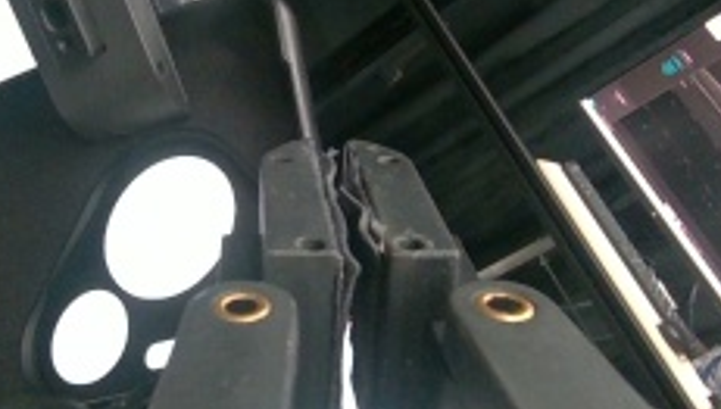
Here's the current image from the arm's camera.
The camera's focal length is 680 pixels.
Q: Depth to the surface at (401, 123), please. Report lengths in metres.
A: About 2.14m
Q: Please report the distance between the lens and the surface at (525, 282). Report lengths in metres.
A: About 1.82m
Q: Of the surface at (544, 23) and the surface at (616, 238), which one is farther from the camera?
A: The surface at (544, 23)
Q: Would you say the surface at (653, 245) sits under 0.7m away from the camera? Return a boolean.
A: False
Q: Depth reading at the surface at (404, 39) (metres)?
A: About 1.57m
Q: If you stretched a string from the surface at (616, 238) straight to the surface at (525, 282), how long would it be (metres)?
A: About 0.37m
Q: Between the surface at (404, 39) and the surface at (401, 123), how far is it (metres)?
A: About 0.59m
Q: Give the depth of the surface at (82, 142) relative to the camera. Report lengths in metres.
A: About 0.13m
